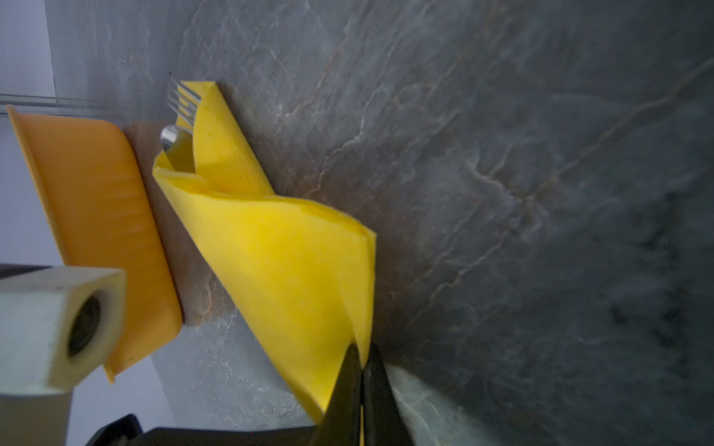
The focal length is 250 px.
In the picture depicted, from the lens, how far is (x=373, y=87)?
7.5cm

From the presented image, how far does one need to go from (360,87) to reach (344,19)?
19 mm

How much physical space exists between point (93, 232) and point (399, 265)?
26.9 cm

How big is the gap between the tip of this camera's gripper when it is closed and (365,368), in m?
0.01

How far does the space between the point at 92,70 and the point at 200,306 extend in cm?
27.6

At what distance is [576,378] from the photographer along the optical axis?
0.199ft

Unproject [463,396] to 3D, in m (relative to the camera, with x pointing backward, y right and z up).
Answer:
(-0.081, 0.033, -0.055)

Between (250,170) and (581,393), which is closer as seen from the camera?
(581,393)

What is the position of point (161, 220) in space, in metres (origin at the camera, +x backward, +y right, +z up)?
(-0.239, -0.190, -0.006)

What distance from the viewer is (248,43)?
10.5cm

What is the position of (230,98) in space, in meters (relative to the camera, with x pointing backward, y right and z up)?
(-0.123, -0.064, 0.053)

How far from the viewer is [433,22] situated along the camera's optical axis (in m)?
0.06

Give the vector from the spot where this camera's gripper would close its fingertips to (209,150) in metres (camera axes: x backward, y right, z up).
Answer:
(-0.031, -0.074, 0.080)

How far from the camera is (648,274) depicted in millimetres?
49

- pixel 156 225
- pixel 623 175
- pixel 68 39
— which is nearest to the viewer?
pixel 623 175

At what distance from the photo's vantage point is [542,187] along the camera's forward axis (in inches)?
2.21

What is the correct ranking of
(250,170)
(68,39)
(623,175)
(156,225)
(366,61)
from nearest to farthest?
(623,175) < (366,61) < (250,170) < (156,225) < (68,39)

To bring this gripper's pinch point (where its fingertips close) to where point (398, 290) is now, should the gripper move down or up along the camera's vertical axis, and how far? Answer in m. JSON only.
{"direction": "up", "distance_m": 0.026}

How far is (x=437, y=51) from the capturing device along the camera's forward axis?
2.47 inches

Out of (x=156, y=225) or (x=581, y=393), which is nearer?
(x=581, y=393)

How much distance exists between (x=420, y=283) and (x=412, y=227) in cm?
1.8

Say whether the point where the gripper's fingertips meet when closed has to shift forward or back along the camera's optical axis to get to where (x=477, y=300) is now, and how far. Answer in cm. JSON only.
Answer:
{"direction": "back", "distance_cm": 2.3}

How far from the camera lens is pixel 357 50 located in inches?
2.98

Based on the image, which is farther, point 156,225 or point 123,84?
point 156,225

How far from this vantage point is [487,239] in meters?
0.07

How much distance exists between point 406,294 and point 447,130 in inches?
2.00
